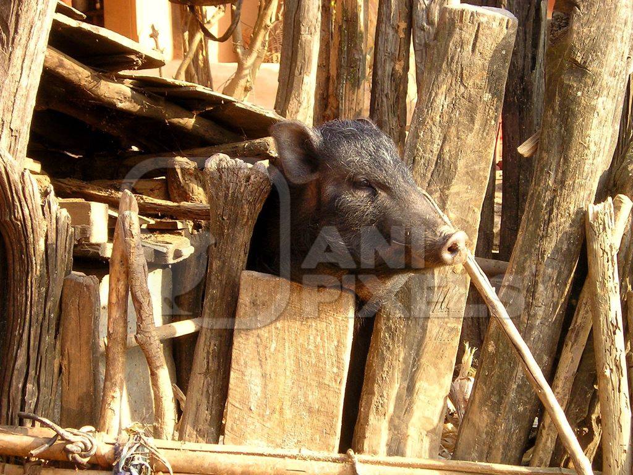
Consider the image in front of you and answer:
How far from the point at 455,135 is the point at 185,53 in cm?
594

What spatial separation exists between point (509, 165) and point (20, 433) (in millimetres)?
4092

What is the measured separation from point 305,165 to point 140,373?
182 cm

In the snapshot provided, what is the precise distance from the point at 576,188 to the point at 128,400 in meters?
2.77

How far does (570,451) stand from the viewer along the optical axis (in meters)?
2.78

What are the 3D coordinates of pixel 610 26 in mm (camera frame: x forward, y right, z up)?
(3152, 1358, 972)

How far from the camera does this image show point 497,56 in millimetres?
3158

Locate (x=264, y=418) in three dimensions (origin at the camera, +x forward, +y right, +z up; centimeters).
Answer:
(297, -23, -79)

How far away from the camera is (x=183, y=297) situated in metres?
4.23

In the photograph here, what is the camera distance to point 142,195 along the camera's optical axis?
4965 millimetres

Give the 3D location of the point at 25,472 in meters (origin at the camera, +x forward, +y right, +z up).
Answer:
(2.72, -1.16, -0.94)

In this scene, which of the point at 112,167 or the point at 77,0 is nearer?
the point at 112,167

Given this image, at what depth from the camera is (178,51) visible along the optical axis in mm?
10578

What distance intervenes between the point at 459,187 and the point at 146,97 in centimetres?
250

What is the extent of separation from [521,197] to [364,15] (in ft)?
8.30

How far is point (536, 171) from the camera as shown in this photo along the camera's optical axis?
327cm

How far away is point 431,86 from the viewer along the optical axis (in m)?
3.19

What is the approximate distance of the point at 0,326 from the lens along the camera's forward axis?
2992mm

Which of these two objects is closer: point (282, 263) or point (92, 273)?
point (282, 263)

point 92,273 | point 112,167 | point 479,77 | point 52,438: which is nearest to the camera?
point 52,438

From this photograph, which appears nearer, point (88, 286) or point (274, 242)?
point (88, 286)

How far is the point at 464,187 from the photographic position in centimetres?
317

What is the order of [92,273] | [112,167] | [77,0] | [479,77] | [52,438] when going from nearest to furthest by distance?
[52,438] → [479,77] → [92,273] → [112,167] → [77,0]
